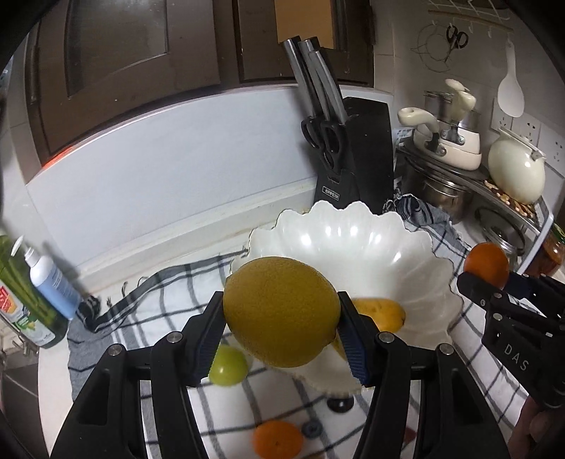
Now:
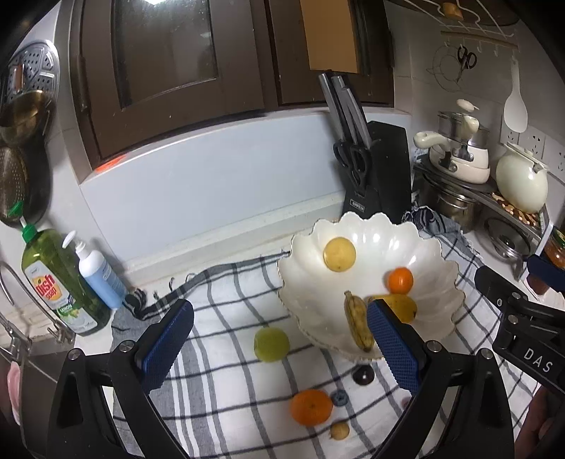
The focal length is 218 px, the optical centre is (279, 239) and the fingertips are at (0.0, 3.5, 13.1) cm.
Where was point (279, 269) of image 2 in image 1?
[233, 270]
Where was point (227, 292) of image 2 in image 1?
[180, 299]
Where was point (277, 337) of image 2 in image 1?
[233, 355]
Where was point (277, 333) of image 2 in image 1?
[232, 352]
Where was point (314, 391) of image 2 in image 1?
[280, 422]
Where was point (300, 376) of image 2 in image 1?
[264, 402]
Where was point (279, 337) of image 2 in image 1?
[235, 356]
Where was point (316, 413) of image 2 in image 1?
[282, 451]
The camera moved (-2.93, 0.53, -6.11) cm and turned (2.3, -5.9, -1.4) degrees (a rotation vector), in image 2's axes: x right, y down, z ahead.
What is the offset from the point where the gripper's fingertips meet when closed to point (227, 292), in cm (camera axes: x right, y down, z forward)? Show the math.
Match in image 1: (180, 299)
Lens distortion: too large to triangulate
Estimated depth ≈ 37.0 cm
Right of the camera ≈ -9.4 cm
Down from the camera ≈ 9.4 cm
Offset = (right, down, depth) − fingertips = (-9.4, 9.4, 37.0) − (0.0, 3.5, 13.1) = (-9.4, 5.9, 23.9) cm
Between the fingers? no
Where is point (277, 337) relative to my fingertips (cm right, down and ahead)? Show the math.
Match in image 1: (233, 355)
Lens distortion: too large to triangulate
Estimated depth ≈ 25.3 cm
Right of the camera ≈ -0.3 cm
Down from the camera ≈ 12.2 cm
Offset = (right, down, depth) − fingertips = (-0.3, 12.2, 25.3) − (0.0, 3.5, 13.1) = (-0.3, 8.7, 12.2) cm
Between the fingers? no
